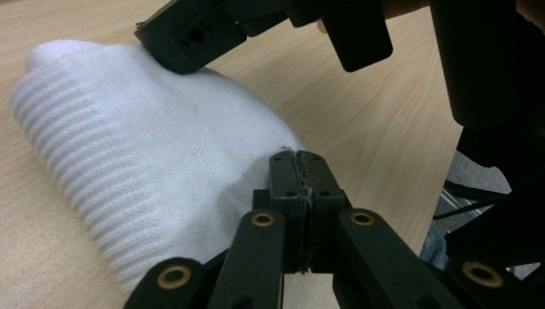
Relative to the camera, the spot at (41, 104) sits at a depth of 7.3 cm.
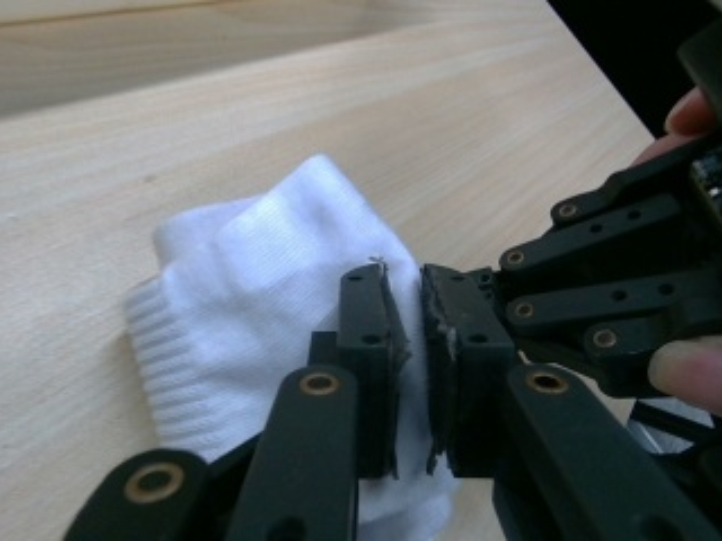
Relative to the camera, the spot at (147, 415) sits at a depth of 12.2 cm.
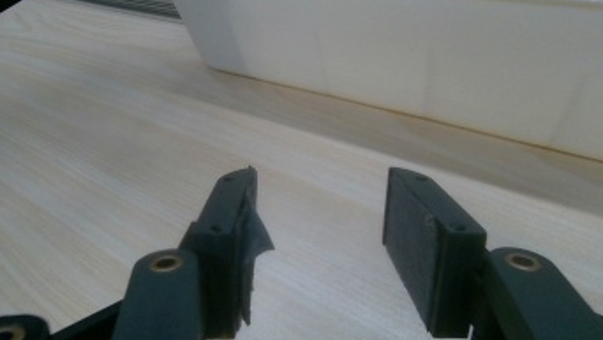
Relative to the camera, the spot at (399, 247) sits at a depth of 9.6 cm.
